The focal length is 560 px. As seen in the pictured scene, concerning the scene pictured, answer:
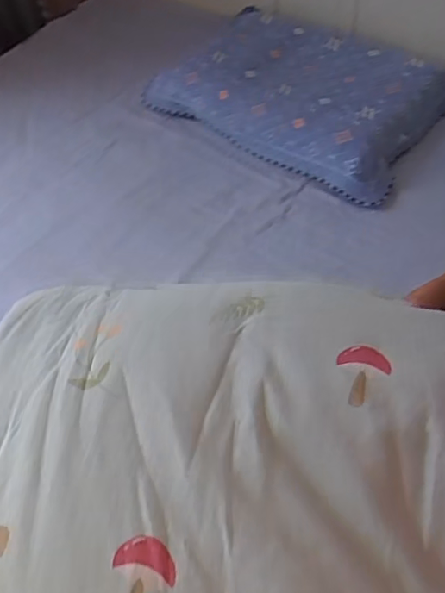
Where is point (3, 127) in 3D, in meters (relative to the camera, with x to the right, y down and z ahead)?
(-0.613, -0.474, 1.562)

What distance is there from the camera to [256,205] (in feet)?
4.316

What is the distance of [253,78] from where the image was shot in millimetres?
1489

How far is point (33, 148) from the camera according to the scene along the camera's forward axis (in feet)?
5.009

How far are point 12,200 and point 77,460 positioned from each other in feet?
4.021

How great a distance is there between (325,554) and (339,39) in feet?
4.817

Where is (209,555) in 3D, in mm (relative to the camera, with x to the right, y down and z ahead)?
(-7, 146, 326)

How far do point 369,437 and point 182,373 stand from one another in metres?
0.134

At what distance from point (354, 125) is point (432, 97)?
236 millimetres

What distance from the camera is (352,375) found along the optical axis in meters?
0.386

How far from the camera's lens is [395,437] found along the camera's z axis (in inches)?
14.20

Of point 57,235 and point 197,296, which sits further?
point 57,235

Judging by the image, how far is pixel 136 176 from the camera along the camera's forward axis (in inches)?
55.91

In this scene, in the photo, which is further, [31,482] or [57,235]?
[57,235]

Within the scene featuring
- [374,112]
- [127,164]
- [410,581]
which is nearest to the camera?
[410,581]

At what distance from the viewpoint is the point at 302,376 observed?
0.390 metres

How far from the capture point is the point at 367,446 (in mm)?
359

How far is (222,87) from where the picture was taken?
1.494 m

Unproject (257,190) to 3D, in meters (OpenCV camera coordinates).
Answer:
(0.084, -0.256, 1.347)

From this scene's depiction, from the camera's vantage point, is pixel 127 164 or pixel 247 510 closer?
pixel 247 510

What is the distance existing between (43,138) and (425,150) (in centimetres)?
101.8

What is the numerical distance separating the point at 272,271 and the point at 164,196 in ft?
1.277

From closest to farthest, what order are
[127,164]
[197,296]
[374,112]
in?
[197,296]
[374,112]
[127,164]
